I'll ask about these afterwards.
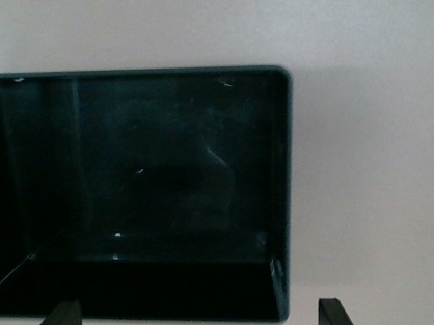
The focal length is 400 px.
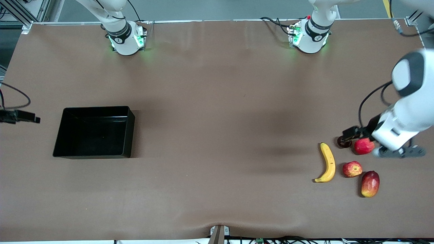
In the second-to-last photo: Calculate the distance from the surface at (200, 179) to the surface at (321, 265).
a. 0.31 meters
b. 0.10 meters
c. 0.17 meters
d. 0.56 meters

c. 0.17 meters

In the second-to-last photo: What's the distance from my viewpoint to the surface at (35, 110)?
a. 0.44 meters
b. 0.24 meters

a. 0.44 meters

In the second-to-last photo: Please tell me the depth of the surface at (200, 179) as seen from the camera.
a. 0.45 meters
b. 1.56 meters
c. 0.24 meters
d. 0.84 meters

a. 0.45 meters

